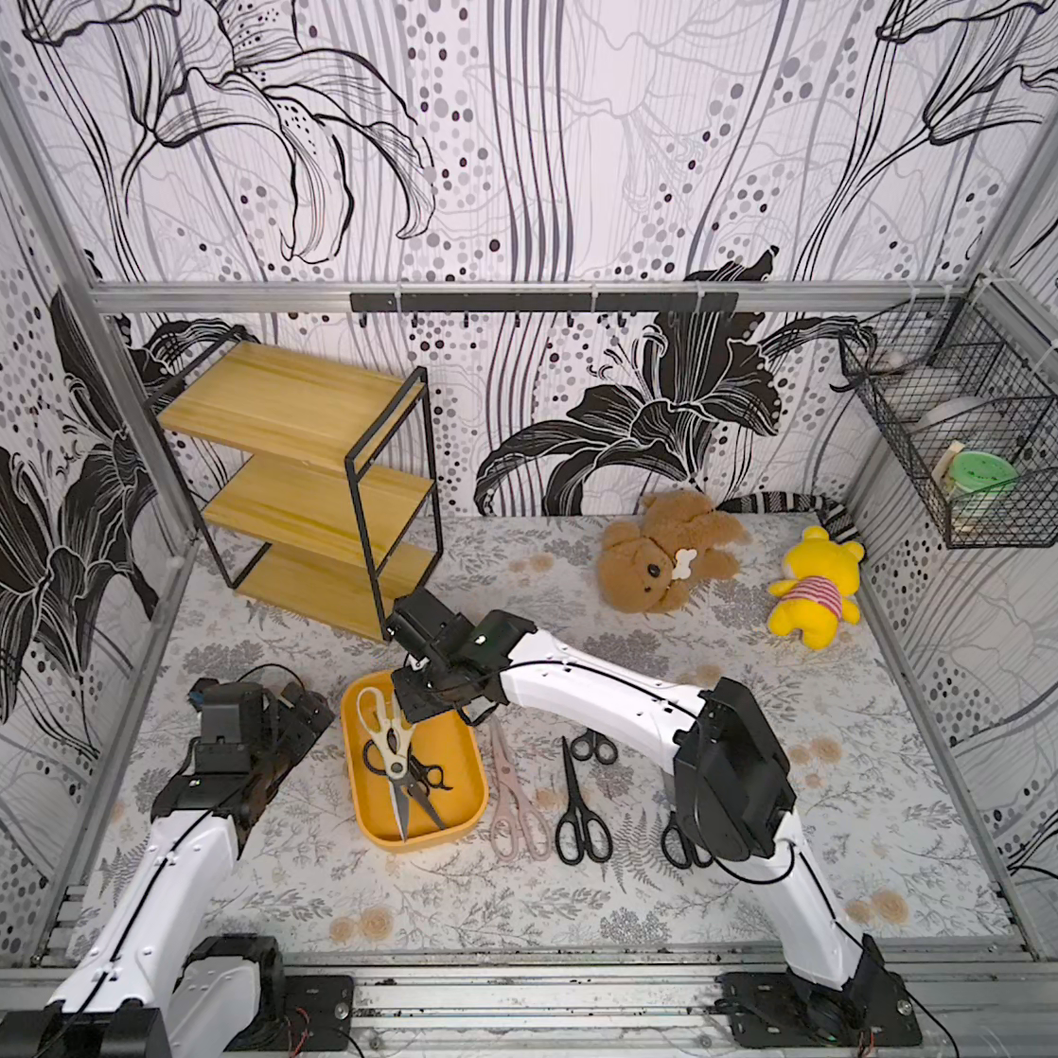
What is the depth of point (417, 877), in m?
0.850
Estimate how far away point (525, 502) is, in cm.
125.1
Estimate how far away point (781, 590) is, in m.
1.090
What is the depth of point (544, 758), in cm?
94.9
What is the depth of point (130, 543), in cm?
109.1
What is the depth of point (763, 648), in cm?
106.5
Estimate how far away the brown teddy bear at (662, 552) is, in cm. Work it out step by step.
Physical size ≈ 22.7 cm
Endpoints: (598, 591), (725, 514)
Size in the image = √((725 - 598)² + (591 - 514)²) = 149 px
Focal length ≈ 690 px
Depth = focal length × physical size / size in the image = 690 × 22.7 / 149 = 105.1 cm
